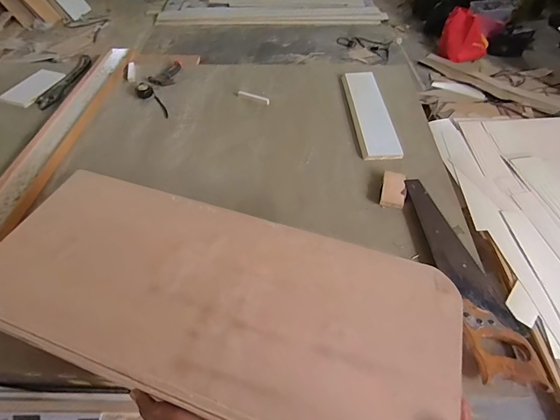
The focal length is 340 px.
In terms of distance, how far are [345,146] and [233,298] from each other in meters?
0.660

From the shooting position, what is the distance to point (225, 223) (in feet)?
2.194

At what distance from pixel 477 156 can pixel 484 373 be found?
1796 mm

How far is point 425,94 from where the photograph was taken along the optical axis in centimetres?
251.9

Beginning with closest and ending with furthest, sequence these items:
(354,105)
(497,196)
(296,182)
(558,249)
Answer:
(296,182) → (354,105) → (558,249) → (497,196)

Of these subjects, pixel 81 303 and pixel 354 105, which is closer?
pixel 81 303

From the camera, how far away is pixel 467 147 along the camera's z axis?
212.7 centimetres

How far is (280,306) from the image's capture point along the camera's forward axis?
56.4 centimetres

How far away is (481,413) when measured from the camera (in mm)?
1225

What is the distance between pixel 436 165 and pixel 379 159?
0.163m

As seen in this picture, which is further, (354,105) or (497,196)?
(497,196)

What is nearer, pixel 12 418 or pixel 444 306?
pixel 444 306

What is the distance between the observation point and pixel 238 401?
1.580ft

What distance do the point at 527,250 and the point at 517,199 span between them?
0.312 meters

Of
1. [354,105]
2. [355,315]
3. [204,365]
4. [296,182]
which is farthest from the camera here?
[354,105]

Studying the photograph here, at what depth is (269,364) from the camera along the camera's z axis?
511 millimetres

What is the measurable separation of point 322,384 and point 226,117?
91.2 cm

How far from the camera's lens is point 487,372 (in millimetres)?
610

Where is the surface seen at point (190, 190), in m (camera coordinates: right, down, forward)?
(-0.253, -0.055, 0.945)

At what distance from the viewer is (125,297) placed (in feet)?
1.862

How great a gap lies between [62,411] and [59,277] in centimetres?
96.1

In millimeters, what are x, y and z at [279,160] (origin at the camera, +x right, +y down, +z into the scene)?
(-2, -152, 1020)

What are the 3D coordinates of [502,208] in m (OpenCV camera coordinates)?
(1.168, -0.008, 1.763)
